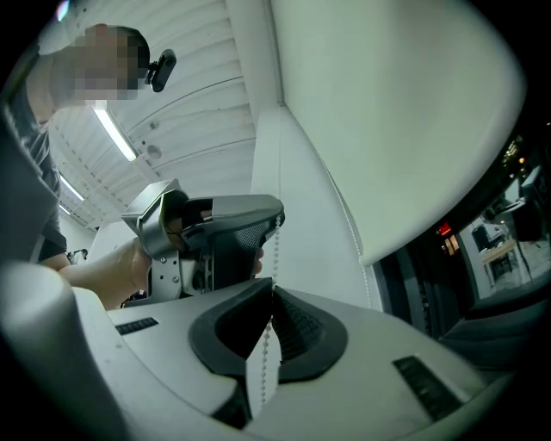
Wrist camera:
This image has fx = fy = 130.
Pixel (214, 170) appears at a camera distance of 167.6 cm.
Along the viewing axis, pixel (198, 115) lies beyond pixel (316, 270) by 80.9 cm.
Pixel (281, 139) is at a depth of 50.1 cm.
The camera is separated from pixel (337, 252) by 23.4 cm.
